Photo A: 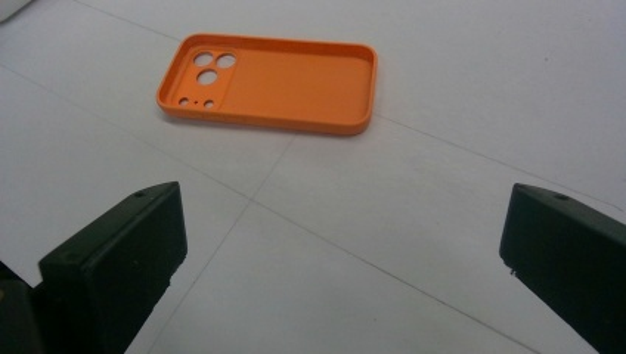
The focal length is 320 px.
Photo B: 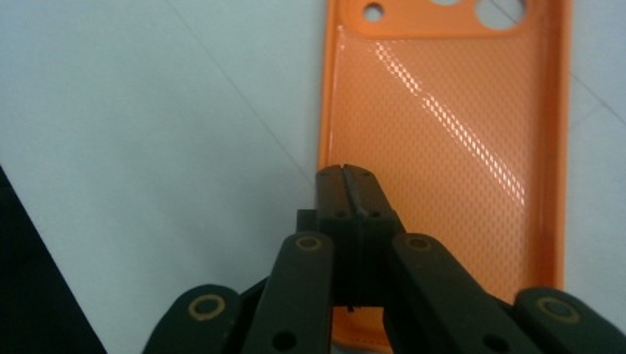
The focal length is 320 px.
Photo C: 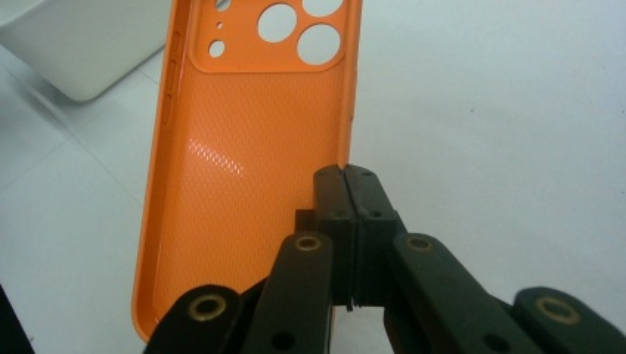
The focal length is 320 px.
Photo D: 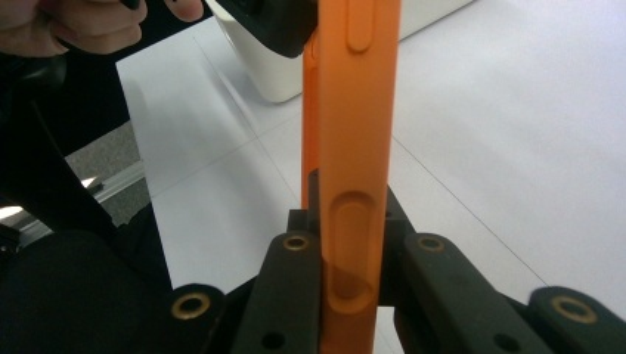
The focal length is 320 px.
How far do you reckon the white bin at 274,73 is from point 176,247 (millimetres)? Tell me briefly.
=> Around 163 millimeters.
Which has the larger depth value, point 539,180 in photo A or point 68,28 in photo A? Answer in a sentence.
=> Point 68,28 in photo A is more distant.
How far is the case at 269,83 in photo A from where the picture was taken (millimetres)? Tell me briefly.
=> 241 millimeters.
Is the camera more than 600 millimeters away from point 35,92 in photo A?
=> no
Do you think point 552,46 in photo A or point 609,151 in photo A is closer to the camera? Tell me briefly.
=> Point 609,151 in photo A, I think.
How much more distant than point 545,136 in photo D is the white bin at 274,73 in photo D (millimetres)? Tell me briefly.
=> Estimated 47 millimeters.
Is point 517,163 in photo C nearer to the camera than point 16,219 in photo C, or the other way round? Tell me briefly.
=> point 517,163 in photo C
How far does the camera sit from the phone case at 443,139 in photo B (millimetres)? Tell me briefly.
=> 112 millimeters.
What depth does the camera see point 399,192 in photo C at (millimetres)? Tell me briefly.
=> Roughly 223 millimeters from the viewpoint.
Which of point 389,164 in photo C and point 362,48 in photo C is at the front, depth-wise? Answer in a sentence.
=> Point 389,164 in photo C is nearer.
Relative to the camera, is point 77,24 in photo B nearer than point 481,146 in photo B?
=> no
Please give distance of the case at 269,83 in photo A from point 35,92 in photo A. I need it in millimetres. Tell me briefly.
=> Around 199 millimeters.
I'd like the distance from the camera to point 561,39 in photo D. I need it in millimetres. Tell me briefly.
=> Close to 275 millimeters.
